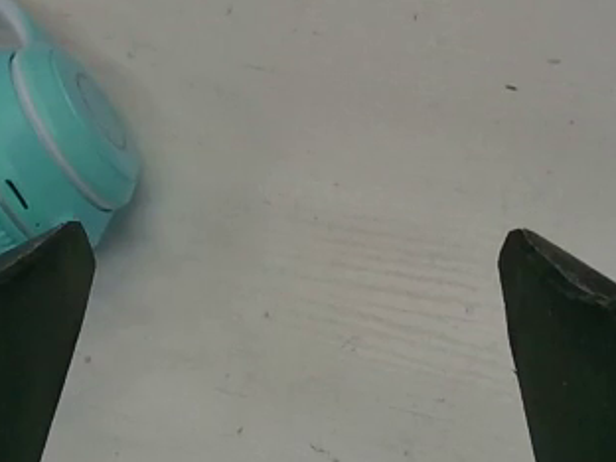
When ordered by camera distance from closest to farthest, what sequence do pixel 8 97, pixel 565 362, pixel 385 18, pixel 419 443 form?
pixel 565 362 < pixel 8 97 < pixel 419 443 < pixel 385 18

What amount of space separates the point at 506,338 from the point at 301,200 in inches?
3.77

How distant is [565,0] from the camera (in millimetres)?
318

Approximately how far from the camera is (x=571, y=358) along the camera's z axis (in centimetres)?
11.4

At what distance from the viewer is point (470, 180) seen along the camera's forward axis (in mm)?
306

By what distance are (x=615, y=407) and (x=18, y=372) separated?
0.086 meters

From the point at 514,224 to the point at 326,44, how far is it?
110 millimetres

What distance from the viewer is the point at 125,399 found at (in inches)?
12.02

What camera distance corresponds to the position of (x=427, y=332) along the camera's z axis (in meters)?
0.295

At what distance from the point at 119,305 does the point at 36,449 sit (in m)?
0.186

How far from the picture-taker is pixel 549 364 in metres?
0.123

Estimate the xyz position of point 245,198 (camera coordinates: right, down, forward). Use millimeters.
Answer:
(-25, -14, 317)

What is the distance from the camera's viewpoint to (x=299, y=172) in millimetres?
317

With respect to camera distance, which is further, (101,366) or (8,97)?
(101,366)

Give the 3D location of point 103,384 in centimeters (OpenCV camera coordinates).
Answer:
(-7.9, 5.9, 30.8)

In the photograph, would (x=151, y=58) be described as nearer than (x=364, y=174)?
No

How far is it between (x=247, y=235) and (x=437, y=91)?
98 millimetres

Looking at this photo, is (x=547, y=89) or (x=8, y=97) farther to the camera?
(x=547, y=89)

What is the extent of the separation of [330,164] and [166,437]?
12.3cm

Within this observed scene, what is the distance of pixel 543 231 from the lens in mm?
297

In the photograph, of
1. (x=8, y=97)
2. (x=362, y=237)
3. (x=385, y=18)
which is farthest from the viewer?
(x=385, y=18)

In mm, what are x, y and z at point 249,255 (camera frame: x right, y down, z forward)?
(-23, 9, 311)

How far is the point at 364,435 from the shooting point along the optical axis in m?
0.290
